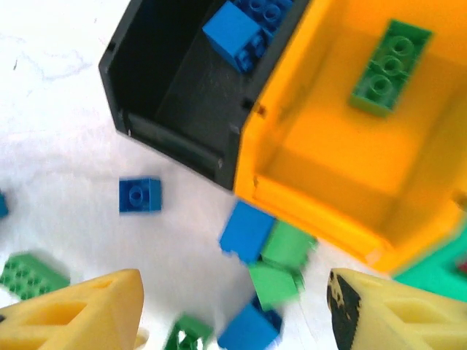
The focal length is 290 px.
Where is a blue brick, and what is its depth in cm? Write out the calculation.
Position in the image: (140, 193)
Edge pixels: (120, 195), (161, 194)
Apparent size = sqrt((161 - 120)^2 + (195 - 194)^2) = 41 px
Actual size ≈ 3.6 cm
Distance = focal length * actual size / apparent size = 290 * 3.6 / 41 = 25.5 cm
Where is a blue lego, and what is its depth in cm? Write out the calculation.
Position in the image: (249, 227)
Edge pixels: (236, 252), (258, 209)
Apparent size = sqrt((258 - 236)^2 + (252 - 209)^2) = 48 px
Actual size ≈ 3.6 cm
Distance = focal length * actual size / apparent size = 290 * 3.6 / 48 = 21.8 cm
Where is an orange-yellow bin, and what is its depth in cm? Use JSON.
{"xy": [368, 182], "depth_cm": 22.2}
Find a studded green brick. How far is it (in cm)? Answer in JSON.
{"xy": [26, 276], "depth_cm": 27.5}
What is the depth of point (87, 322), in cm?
6.1
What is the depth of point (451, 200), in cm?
14.3
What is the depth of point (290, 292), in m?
0.203
